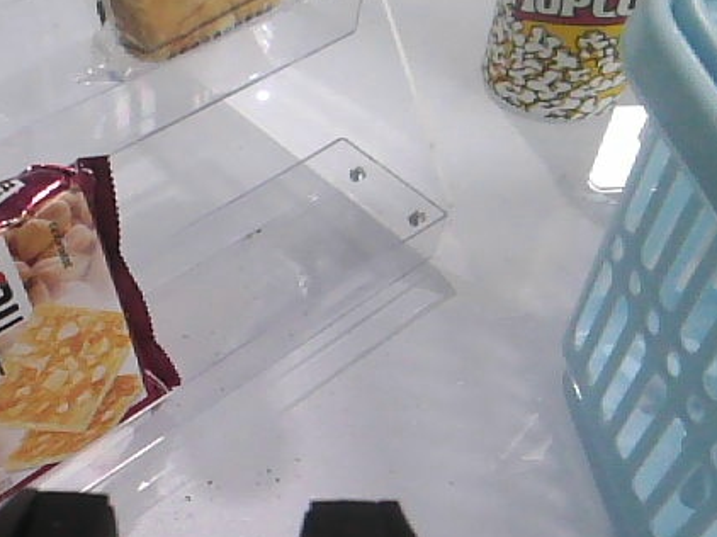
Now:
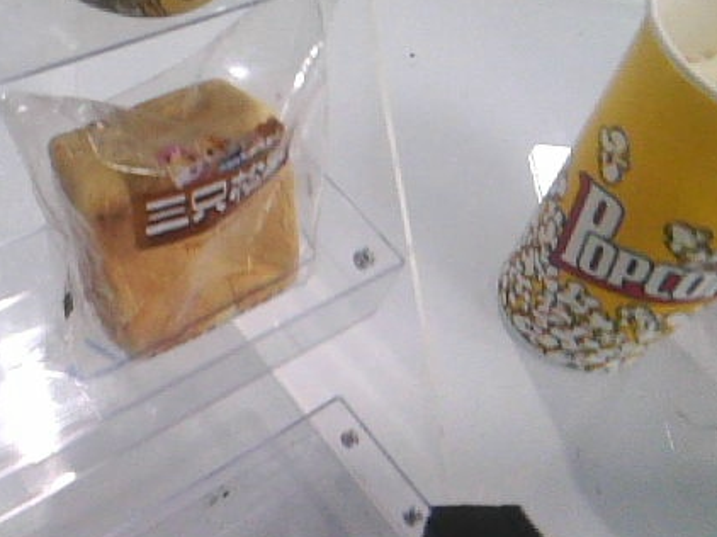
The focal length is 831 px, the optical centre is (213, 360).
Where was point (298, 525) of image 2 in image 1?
[323, 248]
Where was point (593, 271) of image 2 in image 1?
[548, 9]
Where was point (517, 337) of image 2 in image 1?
[503, 104]
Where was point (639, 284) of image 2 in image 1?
[587, 8]
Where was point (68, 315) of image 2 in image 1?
[103, 22]
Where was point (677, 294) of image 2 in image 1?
[621, 11]
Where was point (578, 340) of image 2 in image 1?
[551, 86]
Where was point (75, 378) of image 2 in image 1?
[119, 75]
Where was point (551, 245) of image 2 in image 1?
[512, 3]
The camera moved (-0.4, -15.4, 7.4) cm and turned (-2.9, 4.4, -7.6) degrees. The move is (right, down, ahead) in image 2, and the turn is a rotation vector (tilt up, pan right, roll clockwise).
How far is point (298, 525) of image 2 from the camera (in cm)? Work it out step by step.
In image 1: (323, 248)
Lens distortion: small
Corrected for the turn = (323, 248) rotated by (2.9, -4.4, 7.6) degrees = (276, 217)
Disparity in y = 217 - 525 = -308 px
Pixels from centre = 217 - 360 = -143 px
Depth = (focal length * move down - pixels from centre * move ahead) / disparity = (831 * (-15.4) - (-143) * 7.4) / (-308) = (-12797.4 - (-1058.2)) / (-308) = -11739.2 / (-308) = 38.1 cm
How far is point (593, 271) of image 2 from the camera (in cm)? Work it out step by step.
In image 1: (548, 9)
Lens distortion: small
Corrected for the turn = (548, 9) rotated by (2.9, -4.4, 7.6) degrees = (528, 13)
Disparity in y = 13 - 271 = -258 px
Pixels from centre = 13 - 360 = -347 px
Depth = (focal length * move down - pixels from centre * move ahead) / disparity = (831 * (-15.4) - (-347) * 7.4) / (-258) = (-12797.4 - (-2567.8)) / (-258) = -10229.6 / (-258) = 39.6 cm
